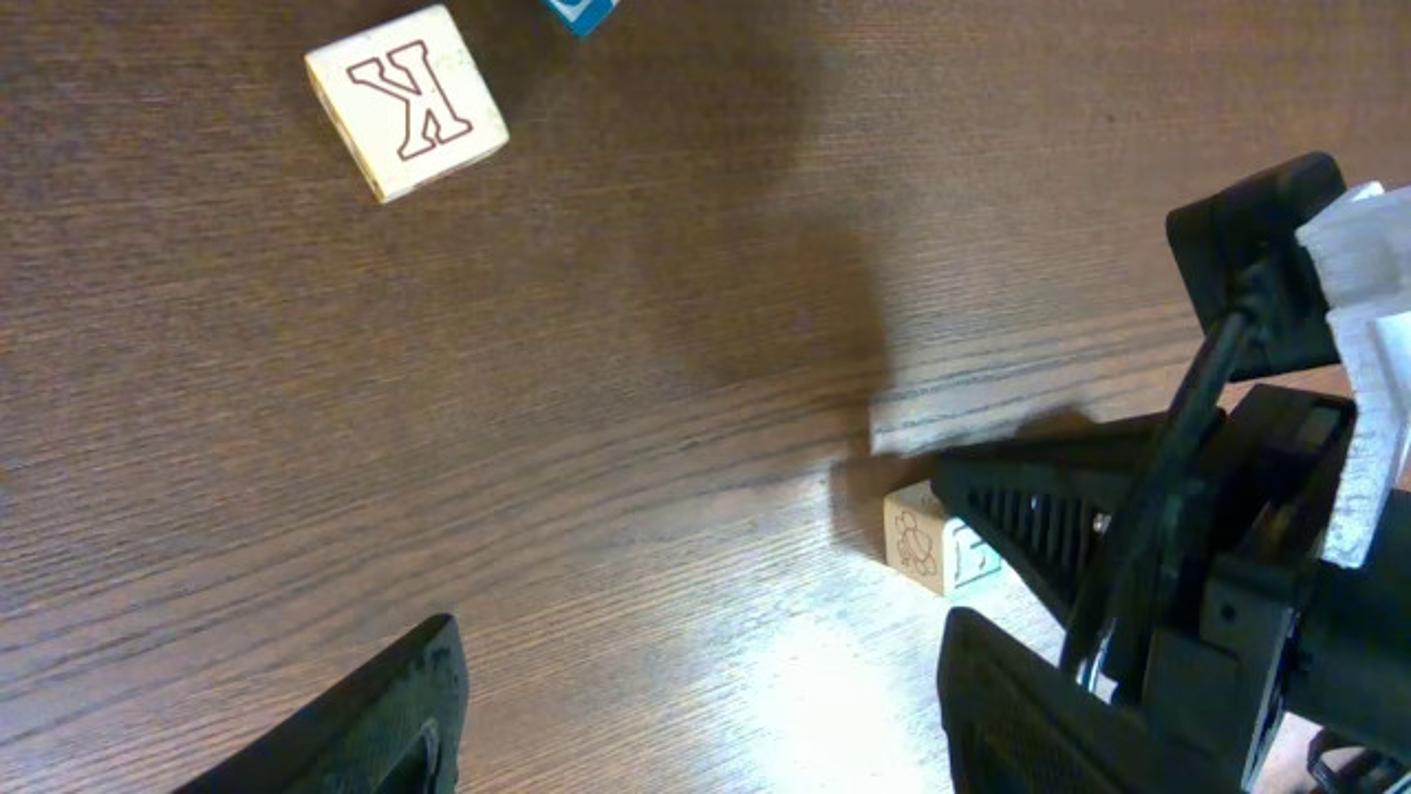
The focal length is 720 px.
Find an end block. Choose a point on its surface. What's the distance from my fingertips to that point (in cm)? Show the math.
Where the fingertips would meet: at (700, 651), depth ≈ 9.5 cm
End block: at (927, 537), depth ≈ 24.5 cm
Forward = object depth - fingertip depth = 24.5 - 9.5 = 15.0 cm
Right of the fingertips ≈ 7.6 cm
Down from the fingertips ≈ 1.4 cm
Straight-line distance = sqrt(forward^2 + right^2 + down^2) = sqrt(15.0^2 + 7.6^2 + 1.4^2) = 16.9 cm
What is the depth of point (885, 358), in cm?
25.6
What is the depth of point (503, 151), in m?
0.19
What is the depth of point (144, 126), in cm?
15.7
